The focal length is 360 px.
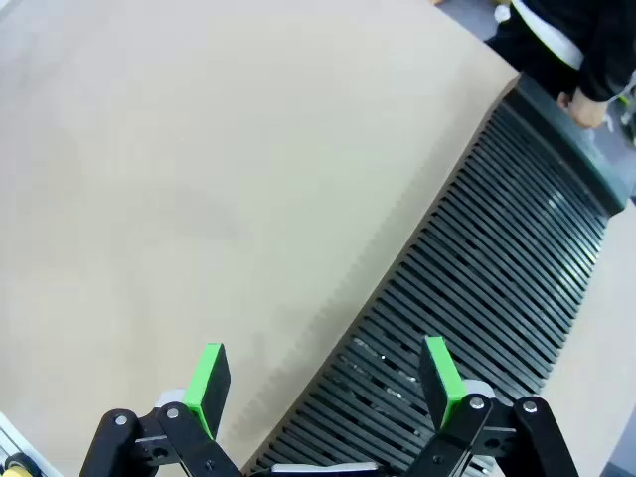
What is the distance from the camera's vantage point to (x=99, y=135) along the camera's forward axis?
0.257 metres

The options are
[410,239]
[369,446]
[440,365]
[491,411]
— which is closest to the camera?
[491,411]

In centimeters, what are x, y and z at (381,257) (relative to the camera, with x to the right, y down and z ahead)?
(4.8, 0.9, 27.4)

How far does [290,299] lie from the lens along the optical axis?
26.0 centimetres

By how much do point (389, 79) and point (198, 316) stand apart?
26.0 cm

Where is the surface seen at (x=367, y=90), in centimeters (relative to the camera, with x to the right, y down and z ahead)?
(4.3, -13.8, 29.7)

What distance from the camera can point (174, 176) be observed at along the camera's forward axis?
262mm

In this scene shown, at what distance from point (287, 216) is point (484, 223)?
0.158 metres

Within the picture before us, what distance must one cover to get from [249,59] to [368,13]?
0.449 ft

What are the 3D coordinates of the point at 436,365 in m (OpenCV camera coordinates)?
(0.040, 0.040, 0.113)

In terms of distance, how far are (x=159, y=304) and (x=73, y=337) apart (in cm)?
8.3

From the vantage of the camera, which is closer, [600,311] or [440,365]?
[440,365]

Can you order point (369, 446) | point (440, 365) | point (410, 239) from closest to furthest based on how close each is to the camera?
point (440, 365) < point (369, 446) < point (410, 239)

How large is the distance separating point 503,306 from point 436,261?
0.073 m

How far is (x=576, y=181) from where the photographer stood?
0.295 m

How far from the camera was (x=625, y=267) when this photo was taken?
0.312 m

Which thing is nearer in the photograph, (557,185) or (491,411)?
(491,411)

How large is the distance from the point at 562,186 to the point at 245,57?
12.79 inches

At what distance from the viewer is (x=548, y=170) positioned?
0.961ft

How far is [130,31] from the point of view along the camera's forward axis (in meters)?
0.274

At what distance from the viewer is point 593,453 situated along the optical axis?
27.3cm

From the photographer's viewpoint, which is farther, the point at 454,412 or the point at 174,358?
the point at 174,358

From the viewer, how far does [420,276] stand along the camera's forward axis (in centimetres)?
25.7
